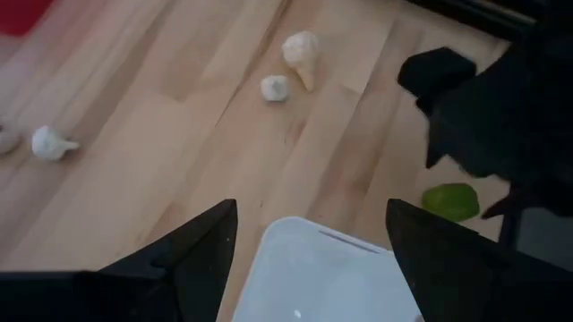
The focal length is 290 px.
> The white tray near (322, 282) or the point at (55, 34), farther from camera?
The point at (55, 34).
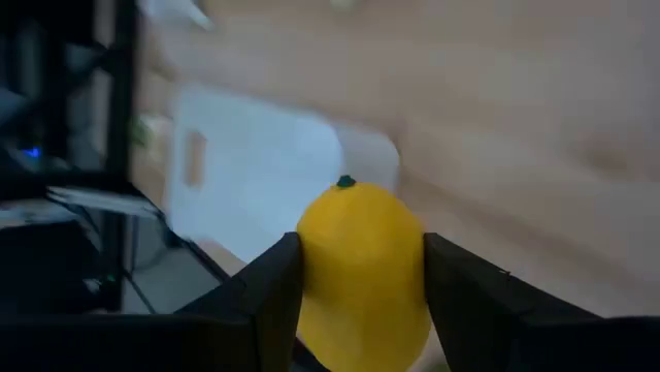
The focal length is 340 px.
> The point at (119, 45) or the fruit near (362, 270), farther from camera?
The point at (119, 45).
